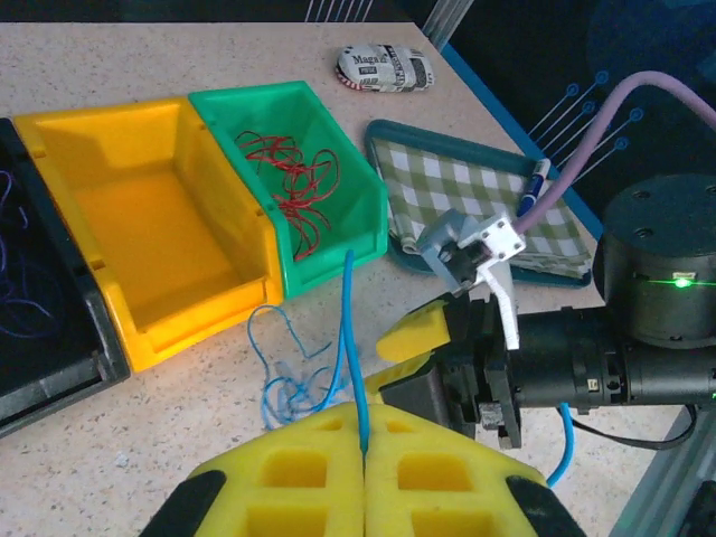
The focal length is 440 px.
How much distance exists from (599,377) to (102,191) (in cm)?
38.7

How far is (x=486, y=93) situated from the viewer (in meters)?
0.755

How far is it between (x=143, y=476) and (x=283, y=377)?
0.382 feet

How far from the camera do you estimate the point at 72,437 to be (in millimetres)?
276

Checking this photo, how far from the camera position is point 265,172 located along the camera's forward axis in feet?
1.444

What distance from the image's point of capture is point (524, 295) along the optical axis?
51.6cm

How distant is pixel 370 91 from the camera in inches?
23.46

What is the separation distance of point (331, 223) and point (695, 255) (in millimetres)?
325

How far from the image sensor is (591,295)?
569 millimetres

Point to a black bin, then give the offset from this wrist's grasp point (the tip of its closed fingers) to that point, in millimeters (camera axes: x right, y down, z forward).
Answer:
(34, 324), offset (-223, 5, 202)

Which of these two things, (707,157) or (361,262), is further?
(707,157)

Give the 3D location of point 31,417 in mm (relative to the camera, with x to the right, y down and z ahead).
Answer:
(-187, 86, 248)

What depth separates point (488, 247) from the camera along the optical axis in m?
0.220

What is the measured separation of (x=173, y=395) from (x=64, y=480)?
7.8 cm

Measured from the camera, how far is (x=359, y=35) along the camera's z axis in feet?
2.163

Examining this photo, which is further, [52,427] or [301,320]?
[301,320]

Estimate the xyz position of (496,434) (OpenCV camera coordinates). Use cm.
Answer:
(12.8, 15.5, 40.1)

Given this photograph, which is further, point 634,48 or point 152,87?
point 634,48
